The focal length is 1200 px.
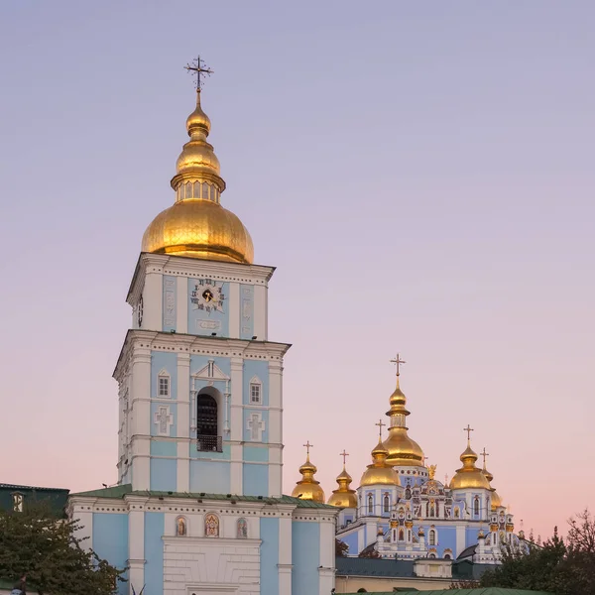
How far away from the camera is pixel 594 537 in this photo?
37.3m

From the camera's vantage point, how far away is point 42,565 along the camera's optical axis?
3309 cm

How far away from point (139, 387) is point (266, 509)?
558 centimetres

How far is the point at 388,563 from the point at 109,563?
28206 millimetres

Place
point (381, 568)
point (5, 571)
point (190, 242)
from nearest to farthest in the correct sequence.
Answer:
point (5, 571) < point (190, 242) < point (381, 568)

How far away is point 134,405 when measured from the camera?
37688 mm

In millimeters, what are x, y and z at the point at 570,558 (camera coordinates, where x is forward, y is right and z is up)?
(36656, 8352, -7988)

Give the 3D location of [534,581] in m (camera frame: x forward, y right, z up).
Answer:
(38.97, 7.69, -9.23)

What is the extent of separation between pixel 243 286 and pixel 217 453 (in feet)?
18.7

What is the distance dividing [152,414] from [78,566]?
18.3 ft

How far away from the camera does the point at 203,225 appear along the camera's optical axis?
4050 centimetres

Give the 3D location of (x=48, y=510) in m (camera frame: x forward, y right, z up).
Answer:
(35.34, -7.35, -6.27)

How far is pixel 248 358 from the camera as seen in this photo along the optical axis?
39438 millimetres

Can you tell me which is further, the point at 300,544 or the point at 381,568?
the point at 381,568

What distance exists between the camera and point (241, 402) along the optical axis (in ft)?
127

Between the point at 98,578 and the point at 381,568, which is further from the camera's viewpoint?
the point at 381,568

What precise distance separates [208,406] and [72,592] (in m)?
8.24

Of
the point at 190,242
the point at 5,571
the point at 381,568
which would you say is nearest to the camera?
the point at 5,571

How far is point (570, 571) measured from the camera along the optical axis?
36.6 meters

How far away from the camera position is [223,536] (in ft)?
123

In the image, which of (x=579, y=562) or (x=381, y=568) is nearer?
(x=579, y=562)

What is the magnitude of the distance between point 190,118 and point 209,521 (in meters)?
14.7

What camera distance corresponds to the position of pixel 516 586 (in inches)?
1563
